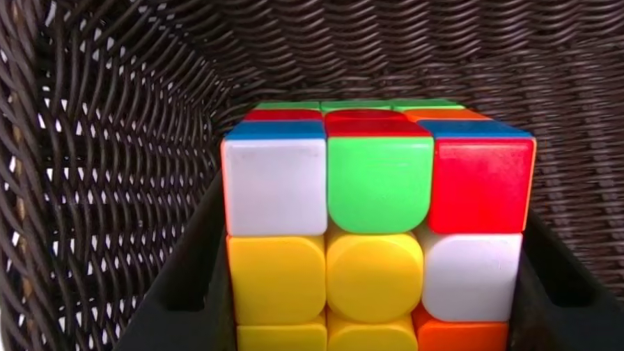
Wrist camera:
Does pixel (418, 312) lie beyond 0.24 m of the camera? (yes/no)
no

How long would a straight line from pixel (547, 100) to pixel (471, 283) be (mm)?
145 mm

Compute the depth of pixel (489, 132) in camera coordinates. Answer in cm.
8.9 cm

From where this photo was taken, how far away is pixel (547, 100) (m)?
0.203 m

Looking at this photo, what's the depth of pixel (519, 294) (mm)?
91 mm

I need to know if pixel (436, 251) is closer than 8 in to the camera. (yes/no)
yes

